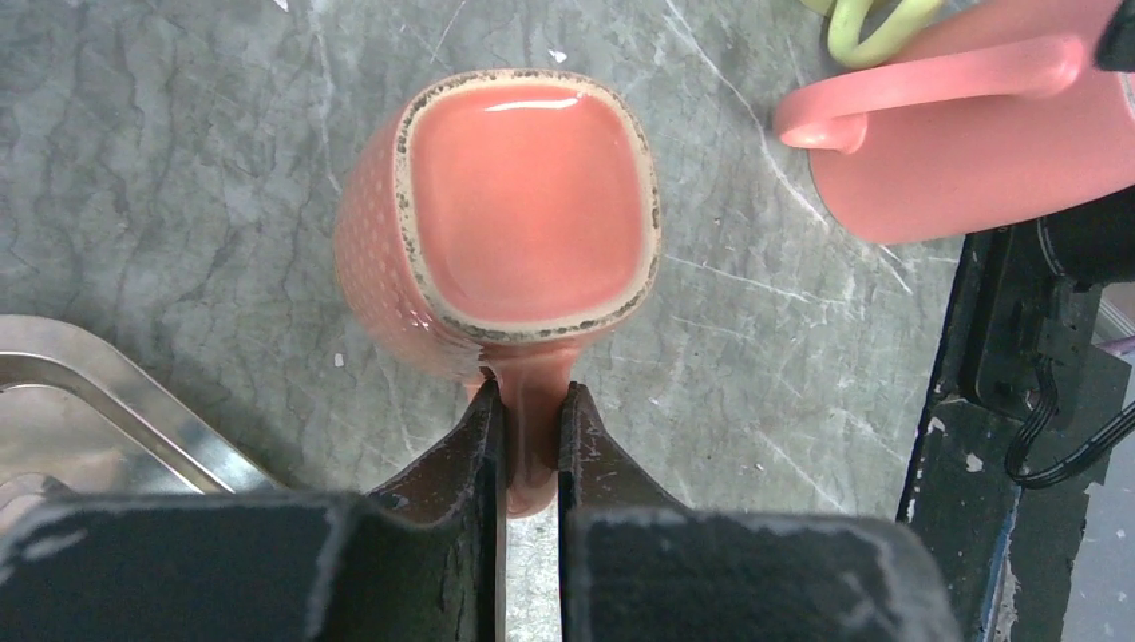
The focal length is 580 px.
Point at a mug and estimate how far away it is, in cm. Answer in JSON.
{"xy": [498, 228], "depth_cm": 10.3}
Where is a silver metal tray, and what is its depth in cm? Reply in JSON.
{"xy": [101, 435], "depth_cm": 16.9}
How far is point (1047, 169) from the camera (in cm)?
17.8
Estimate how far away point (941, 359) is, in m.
0.27
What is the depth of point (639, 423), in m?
0.22
